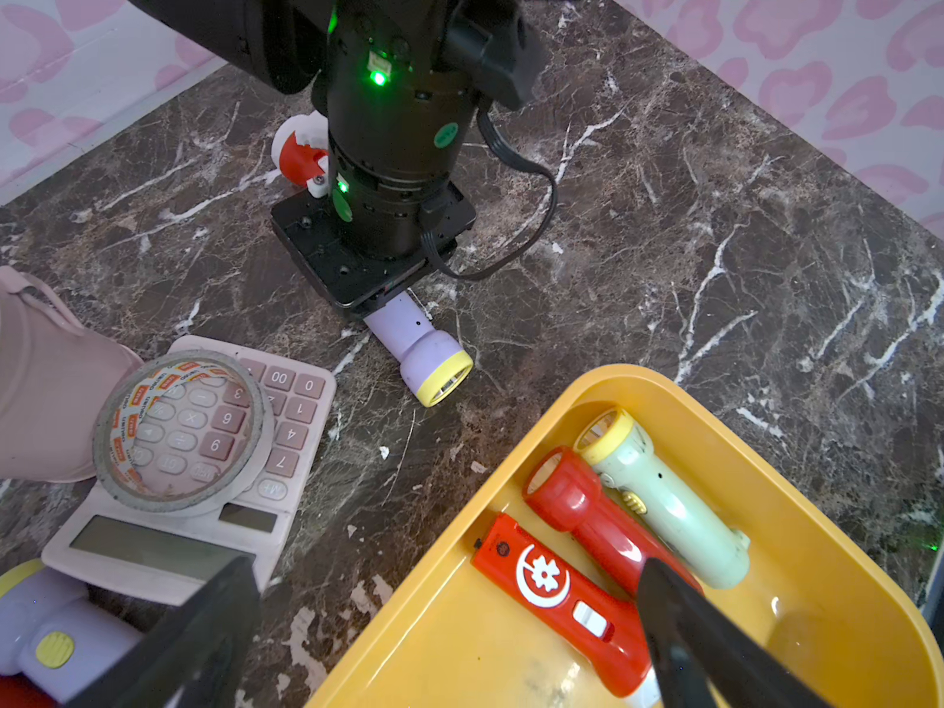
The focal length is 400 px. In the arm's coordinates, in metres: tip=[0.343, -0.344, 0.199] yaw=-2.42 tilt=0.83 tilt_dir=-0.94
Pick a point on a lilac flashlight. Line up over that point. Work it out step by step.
Lilac flashlight: pixel (419, 348)
Where the gripper would land: (421, 531)
Gap right in the image ≈ -0.006 m
Gap up in the image ≈ 0.109 m
Image right, in the arm's axes = (cos(yaw), sin(yaw)) = (cos(-2.42), sin(-2.42)) = (-0.751, -0.661)
Image up, in the arm's axes = (-sin(yaw), cos(yaw)) = (0.661, -0.751)
Move = gap right * image right + gap up * image up = -0.006 * (-0.751, -0.661) + 0.109 * (0.661, -0.751) = (0.077, -0.078) m
Target = tip + move = (0.343, -0.344) + (0.077, -0.078) = (0.420, -0.422) m
Length of the move = sqrt(0.077^2 + (-0.078)^2) = 0.110 m
Lined up already (within 0.02 m)? 0.110 >= 0.02, so no
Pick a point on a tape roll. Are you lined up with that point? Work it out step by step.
Tape roll: pixel (180, 429)
Where the gripper would land: (421, 531)
Gap right in the image ≈ -0.156 m
Gap up in the image ≈ 0.059 m
Image right, in the arm's axes = (cos(yaw), sin(yaw)) = (cos(-2.42), sin(-2.42)) = (-0.751, -0.661)
Image up, in the arm's axes = (-sin(yaw), cos(yaw)) = (0.661, -0.751)
Move = gap right * image right + gap up * image up = -0.156 * (-0.751, -0.661) + 0.059 * (0.661, -0.751) = (0.156, 0.059) m
Target = tip + move = (0.343, -0.344) + (0.156, 0.059) = (0.499, -0.285) m
Length of the move = sqrt(0.156^2 + 0.059^2) = 0.167 m
Lined up (within 0.02 m)? 0.167 >= 0.02, so no
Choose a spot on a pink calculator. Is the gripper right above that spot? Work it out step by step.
Pink calculator: pixel (187, 542)
Where the gripper would land: (421, 531)
Gap right in the image ≈ -0.134 m
Gap up in the image ≈ -0.003 m
Image right, in the arm's axes = (cos(yaw), sin(yaw)) = (cos(-2.42), sin(-2.42)) = (-0.751, -0.661)
Image up, in the arm's axes = (-sin(yaw), cos(yaw)) = (0.661, -0.751)
Move = gap right * image right + gap up * image up = -0.134 * (-0.751, -0.661) + (-0.003) * (0.661, -0.751) = (0.099, 0.091) m
Target = tip + move = (0.343, -0.344) + (0.099, 0.091) = (0.442, -0.253) m
Length of the move = sqrt(0.099^2 + 0.091^2) = 0.134 m
Lined up (within 0.02 m)? 0.134 >= 0.02, so no
